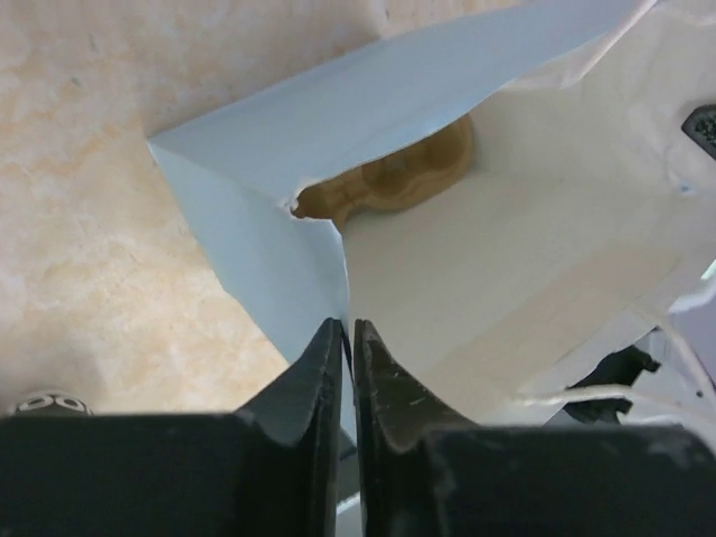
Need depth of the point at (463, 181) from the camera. Roughly 36.5 centimetres.
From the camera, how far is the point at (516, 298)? Depth: 24.6 centimetres.
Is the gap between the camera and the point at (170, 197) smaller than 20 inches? yep
